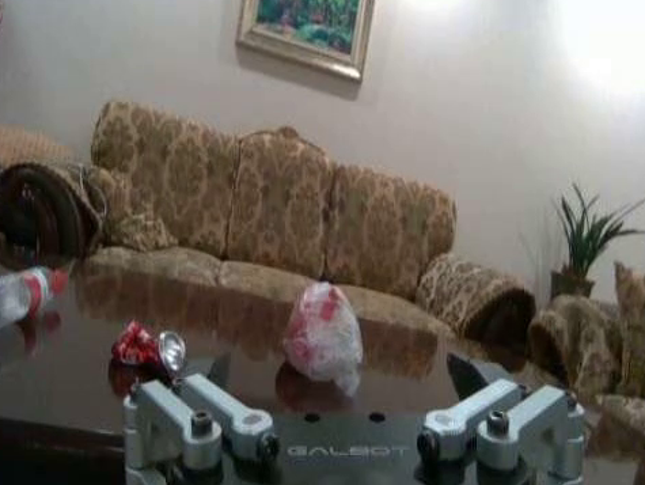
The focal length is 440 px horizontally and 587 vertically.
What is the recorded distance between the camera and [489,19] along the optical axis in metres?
3.004

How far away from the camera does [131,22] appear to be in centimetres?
257.4

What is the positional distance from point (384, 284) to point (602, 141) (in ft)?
6.405

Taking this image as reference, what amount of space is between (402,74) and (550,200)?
1.294m

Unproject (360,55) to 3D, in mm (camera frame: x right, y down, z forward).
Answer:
(246, -913, 2835)

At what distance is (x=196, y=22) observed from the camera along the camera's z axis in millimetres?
2645

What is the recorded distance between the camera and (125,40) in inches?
101.40

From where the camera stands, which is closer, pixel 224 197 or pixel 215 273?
pixel 215 273

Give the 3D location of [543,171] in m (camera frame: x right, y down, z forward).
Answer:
(1.579, -0.381, 3.171)

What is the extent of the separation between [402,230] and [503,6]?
4.774 ft

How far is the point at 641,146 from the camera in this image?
3.306m

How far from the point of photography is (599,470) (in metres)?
0.872

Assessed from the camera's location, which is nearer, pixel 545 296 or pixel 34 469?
pixel 34 469

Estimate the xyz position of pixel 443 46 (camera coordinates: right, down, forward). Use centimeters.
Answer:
(81.4, -99.1, 295.9)

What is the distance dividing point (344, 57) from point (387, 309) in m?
1.334

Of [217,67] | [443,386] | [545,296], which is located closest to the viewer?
[443,386]

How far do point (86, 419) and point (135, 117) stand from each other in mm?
1989

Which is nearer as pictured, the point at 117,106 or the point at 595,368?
the point at 595,368

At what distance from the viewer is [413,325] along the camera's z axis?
199.0 cm

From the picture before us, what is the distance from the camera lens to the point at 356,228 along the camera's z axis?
2563 mm

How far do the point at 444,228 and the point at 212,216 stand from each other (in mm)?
1367

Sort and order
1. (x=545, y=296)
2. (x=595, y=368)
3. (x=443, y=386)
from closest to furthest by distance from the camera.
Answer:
1. (x=443, y=386)
2. (x=595, y=368)
3. (x=545, y=296)

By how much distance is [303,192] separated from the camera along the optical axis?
2.540 m
